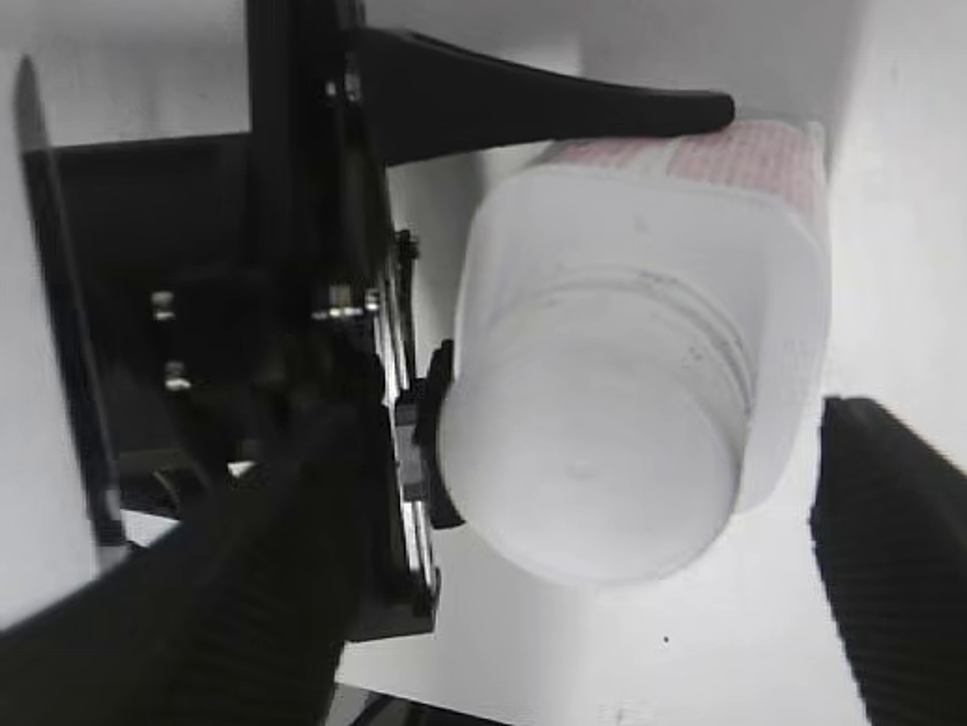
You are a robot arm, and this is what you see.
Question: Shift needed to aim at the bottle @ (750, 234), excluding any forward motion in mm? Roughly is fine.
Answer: right by 23 mm; up by 25 mm

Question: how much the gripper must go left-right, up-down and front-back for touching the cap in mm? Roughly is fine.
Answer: left by 1 mm; up by 9 mm; back by 8 mm

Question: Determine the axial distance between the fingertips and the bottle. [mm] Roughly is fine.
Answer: 19 mm

